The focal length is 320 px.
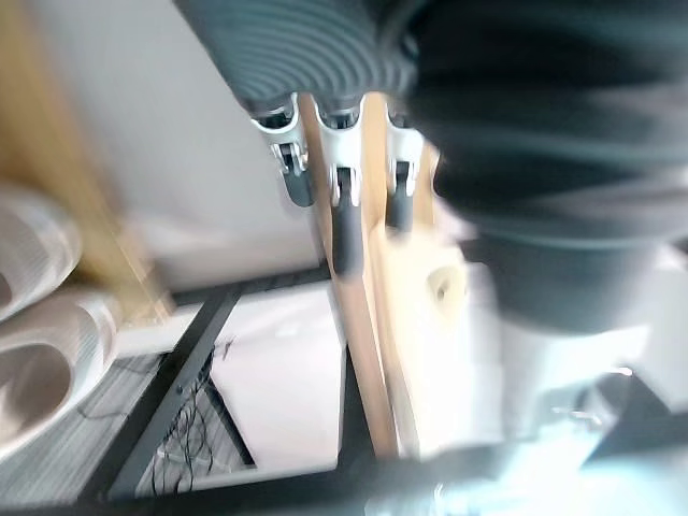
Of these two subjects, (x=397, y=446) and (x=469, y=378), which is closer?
(x=469, y=378)

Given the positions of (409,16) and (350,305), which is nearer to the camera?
(409,16)

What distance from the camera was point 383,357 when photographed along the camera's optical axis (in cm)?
17.1

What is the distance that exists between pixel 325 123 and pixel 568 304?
0.082 metres

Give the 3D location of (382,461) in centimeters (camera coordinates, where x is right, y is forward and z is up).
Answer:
(1.6, 17.6, -10.5)

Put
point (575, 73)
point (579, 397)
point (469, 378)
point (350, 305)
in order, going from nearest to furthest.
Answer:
1. point (575, 73)
2. point (579, 397)
3. point (469, 378)
4. point (350, 305)

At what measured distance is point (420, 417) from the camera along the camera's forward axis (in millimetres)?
171

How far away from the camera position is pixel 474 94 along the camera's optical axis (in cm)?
4.5

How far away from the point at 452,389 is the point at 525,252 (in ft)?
0.433

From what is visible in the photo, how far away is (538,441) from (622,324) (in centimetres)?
7.5

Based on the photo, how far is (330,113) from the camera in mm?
94

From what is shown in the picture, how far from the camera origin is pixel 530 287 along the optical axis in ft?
0.221

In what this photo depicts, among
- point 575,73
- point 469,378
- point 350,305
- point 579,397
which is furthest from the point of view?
point 350,305

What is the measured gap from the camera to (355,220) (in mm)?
138

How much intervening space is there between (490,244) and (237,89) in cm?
6.1

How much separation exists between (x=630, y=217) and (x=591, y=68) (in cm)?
2.3

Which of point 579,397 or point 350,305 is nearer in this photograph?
point 579,397

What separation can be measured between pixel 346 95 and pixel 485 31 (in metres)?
0.031

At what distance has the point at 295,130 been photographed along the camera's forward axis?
0.111 meters

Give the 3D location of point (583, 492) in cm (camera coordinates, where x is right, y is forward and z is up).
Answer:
(10.8, 15.3, -10.7)

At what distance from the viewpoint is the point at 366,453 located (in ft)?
0.591

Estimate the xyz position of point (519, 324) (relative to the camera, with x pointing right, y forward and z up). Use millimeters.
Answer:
(40, 78, -14)

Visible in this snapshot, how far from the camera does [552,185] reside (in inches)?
1.95
